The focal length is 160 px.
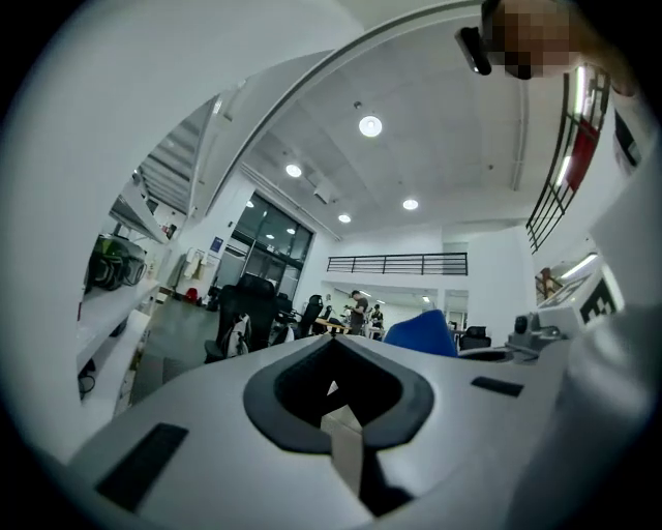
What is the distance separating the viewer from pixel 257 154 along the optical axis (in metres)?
5.03

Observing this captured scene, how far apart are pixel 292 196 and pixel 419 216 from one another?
560.7cm

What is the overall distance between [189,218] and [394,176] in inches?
272.90

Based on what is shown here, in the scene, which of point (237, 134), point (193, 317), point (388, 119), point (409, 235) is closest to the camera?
point (237, 134)

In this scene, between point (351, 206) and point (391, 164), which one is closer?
point (391, 164)

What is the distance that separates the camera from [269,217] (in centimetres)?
614.3

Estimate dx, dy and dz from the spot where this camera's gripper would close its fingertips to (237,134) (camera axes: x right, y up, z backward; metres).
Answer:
(-0.986, 1.358, -1.105)

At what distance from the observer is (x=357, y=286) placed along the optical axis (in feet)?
22.45

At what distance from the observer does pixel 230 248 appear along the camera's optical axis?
16.066 feet

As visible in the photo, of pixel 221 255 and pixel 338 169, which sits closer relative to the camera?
pixel 221 255

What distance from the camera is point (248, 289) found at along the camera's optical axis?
121.3 centimetres

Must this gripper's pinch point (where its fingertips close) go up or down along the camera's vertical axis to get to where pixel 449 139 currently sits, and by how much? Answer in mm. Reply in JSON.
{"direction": "up", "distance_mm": 3538}

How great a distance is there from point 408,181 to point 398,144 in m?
1.48

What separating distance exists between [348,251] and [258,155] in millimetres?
5848

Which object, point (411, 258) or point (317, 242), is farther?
point (317, 242)

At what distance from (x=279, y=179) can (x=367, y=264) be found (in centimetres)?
515.4

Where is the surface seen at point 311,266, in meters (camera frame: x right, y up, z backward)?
(-0.927, -0.354, -7.345)

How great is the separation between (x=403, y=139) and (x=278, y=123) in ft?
13.03

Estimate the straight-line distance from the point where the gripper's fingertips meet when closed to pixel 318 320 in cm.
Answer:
359.0

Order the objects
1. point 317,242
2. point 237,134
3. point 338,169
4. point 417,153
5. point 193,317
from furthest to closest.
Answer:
point 317,242 > point 338,169 > point 417,153 > point 193,317 > point 237,134

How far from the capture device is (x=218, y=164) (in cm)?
165.7

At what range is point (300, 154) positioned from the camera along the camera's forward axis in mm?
5042

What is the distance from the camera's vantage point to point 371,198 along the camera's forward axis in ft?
20.51

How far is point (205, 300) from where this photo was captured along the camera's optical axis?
387.0 cm

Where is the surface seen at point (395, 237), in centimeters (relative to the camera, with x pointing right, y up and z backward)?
(288.9, 96.9, -667.7)

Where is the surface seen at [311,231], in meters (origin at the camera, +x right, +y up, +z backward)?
(-0.969, 1.383, -7.637)

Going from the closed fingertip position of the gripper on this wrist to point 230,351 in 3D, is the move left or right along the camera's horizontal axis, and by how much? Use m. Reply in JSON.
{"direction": "left", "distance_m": 0.610}
